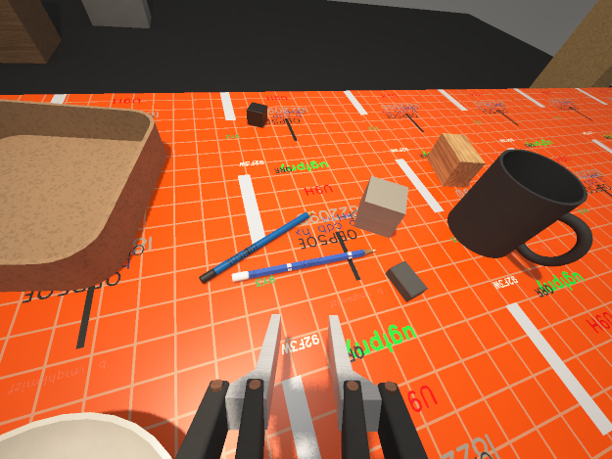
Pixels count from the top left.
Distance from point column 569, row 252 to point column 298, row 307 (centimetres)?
25.9
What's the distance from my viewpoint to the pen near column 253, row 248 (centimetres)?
25.1
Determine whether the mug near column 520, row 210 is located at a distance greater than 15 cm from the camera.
yes
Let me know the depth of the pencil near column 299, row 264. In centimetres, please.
24.6
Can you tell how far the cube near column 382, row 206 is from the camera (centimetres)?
25.8
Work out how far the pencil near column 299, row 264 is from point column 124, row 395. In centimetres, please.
15.9
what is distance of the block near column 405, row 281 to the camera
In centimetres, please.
24.2
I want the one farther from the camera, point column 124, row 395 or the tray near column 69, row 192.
tray near column 69, row 192
